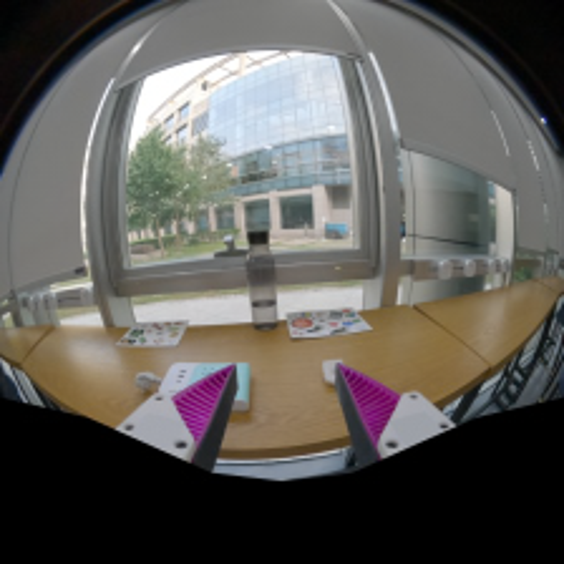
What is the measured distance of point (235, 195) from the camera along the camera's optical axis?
64.1 centimetres

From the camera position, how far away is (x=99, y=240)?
1.732 feet

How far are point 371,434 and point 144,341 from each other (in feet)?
2.027

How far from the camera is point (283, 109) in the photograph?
0.563 m

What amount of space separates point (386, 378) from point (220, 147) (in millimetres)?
764

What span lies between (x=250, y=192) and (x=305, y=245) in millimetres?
244

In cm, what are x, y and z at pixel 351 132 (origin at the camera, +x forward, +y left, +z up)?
(57.1, -22.4, 48.7)

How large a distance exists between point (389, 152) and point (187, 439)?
0.742 meters

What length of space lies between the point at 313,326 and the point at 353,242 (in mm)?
317

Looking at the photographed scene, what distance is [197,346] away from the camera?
0.499 meters

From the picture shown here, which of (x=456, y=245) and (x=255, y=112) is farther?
(x=456, y=245)

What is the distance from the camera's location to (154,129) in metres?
0.538

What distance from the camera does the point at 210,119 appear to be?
55.5 centimetres

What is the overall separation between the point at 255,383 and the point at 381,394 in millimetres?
319

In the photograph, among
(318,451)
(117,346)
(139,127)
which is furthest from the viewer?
(139,127)

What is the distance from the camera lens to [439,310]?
0.571 metres

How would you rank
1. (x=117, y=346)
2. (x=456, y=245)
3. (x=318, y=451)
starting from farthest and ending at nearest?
(x=456, y=245), (x=117, y=346), (x=318, y=451)

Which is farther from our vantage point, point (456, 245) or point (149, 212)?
point (456, 245)

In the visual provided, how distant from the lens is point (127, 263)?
0.639m

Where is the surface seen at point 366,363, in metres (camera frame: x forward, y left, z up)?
(0.401, -0.169, -0.167)

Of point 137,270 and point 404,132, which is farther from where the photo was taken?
point 137,270

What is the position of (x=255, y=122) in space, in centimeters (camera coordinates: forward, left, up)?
(57.2, 8.7, 51.6)

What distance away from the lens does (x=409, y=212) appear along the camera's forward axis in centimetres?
139.2
